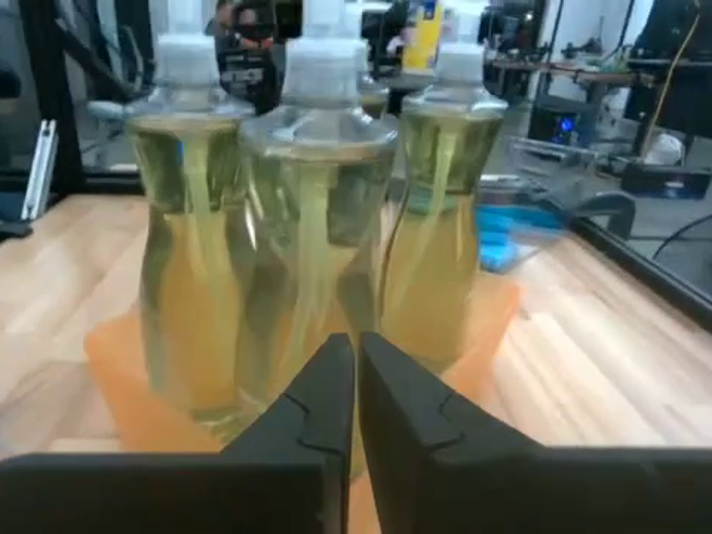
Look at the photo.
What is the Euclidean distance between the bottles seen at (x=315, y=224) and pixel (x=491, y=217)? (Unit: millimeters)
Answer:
about 516 millimeters
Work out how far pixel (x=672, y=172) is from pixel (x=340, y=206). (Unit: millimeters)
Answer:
about 4590 millimeters
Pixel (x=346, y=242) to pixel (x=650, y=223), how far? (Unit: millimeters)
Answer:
about 3794 millimeters
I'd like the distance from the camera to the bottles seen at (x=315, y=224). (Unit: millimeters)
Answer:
about 186 millimeters
